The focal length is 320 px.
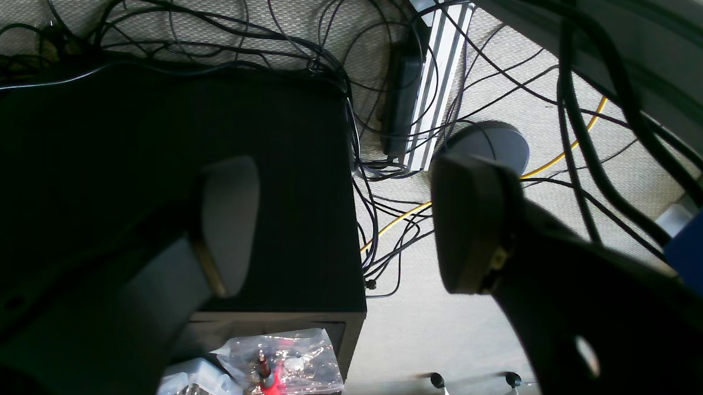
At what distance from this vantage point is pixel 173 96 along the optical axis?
478 millimetres

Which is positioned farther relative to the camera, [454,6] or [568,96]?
[454,6]

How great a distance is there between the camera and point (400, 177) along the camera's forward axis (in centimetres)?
75.5

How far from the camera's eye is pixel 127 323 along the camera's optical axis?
65 mm

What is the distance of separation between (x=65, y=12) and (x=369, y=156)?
591 millimetres

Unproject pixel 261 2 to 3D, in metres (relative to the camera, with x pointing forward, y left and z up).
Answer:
(0.532, 0.148, 0.322)

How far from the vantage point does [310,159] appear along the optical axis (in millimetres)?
389

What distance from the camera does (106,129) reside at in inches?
15.69

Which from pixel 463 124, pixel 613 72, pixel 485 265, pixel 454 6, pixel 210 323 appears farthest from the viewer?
pixel 463 124

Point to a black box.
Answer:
(204, 156)

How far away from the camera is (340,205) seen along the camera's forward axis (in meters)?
0.333

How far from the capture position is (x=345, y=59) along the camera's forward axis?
23.26 inches

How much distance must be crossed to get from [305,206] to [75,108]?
35.4 cm

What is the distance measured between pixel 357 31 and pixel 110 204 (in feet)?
1.496

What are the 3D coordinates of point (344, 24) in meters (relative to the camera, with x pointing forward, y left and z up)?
(0.554, 0.012, 0.298)

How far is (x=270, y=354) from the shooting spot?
0.934 ft

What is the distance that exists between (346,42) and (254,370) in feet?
1.704

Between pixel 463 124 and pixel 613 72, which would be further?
pixel 463 124
